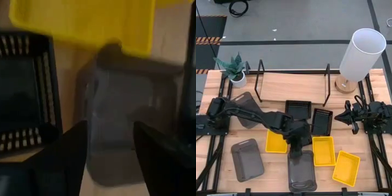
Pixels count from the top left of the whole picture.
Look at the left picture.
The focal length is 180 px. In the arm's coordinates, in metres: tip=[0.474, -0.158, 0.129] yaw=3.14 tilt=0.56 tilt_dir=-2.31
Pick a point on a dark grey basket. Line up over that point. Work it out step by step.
Dark grey basket: at (131, 109)
Spot straight below the gripper: (67, 119)
Gap right in the picture ≈ 0.098 m
Gap up in the picture ≈ 0.012 m
Picture right, in the arm's axes = (cos(yaw), sin(yaw)) = (cos(3.14), sin(3.14)) = (-1.000, 0.002)
Picture up, in the arm's axes = (-sin(yaw), cos(yaw)) = (-0.002, -1.000)
Move = gap right × picture right + gap up × picture up = 0.098 × (-1.000, 0.002) + 0.012 × (-0.002, -1.000) = (-0.098, -0.012) m
New position = tip + move = (0.474, -0.158) + (-0.098, -0.012) = (0.376, -0.170) m
Distance to move = √((-0.098)² + (-0.012)²) = 0.099 m
Lined up before moving (within 0.02 m)? 0.099 ≥ 0.02, so no
